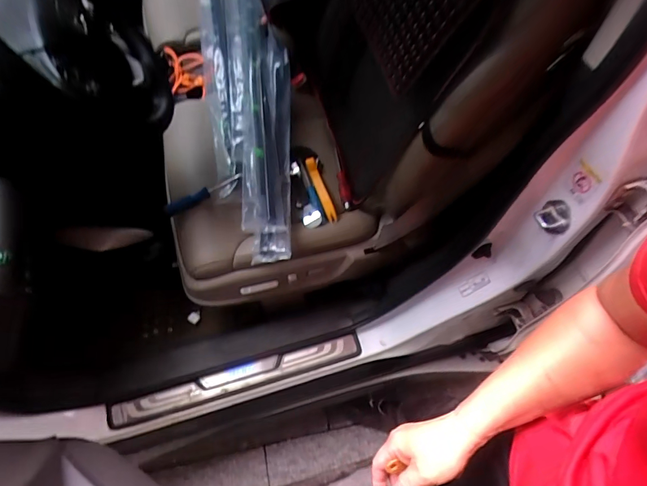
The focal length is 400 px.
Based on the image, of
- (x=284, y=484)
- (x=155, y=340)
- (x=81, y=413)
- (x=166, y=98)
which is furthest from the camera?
(x=284, y=484)

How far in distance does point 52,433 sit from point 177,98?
2.728ft

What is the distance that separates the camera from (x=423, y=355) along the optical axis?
1089mm

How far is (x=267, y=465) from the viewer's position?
1.226m

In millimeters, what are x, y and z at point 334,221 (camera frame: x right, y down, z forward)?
(24, -48, 878)

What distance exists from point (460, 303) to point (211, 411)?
618 millimetres

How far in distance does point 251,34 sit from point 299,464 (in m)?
1.311

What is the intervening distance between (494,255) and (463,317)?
0.166 meters

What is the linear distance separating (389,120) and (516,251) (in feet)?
1.272

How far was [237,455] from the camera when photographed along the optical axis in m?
1.240

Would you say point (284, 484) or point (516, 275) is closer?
point (516, 275)

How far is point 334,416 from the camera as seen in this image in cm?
129.2

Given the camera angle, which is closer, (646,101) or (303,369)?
(646,101)

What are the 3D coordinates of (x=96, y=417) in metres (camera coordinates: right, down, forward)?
(-0.500, 0.383, 0.883)

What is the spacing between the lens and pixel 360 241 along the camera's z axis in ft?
2.903

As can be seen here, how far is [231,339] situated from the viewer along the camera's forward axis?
0.971 m

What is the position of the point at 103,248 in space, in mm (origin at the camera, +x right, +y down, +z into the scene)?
(-543, 15, 989)

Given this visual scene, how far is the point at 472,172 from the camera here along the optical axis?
0.720 metres

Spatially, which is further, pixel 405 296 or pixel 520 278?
pixel 405 296

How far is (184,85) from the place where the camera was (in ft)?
3.424

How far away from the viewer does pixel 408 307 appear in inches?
36.59

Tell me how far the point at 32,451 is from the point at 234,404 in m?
0.435

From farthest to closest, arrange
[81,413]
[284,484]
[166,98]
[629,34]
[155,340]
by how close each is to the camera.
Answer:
[284,484] > [155,340] > [81,413] > [166,98] > [629,34]
